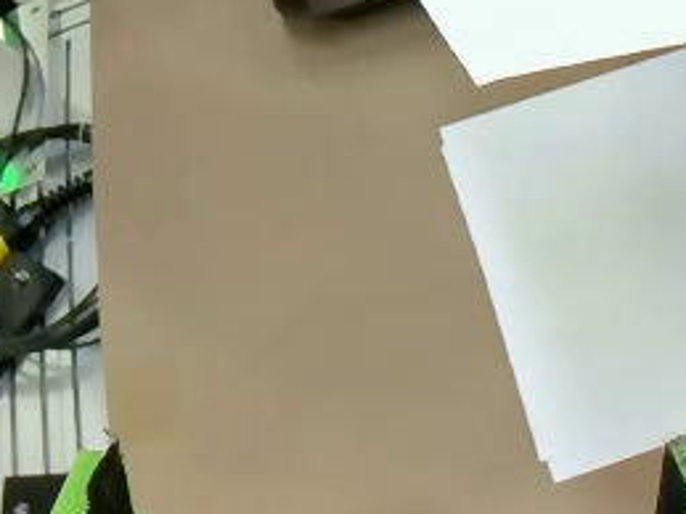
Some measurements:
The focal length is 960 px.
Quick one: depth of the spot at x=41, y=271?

0.768 meters.

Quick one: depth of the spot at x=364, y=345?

0.509 meters.

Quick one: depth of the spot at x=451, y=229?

0.525 meters.

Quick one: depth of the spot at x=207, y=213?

0.581 meters.

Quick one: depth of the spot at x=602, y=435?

0.448 meters.

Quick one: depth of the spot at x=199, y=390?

0.527 meters.

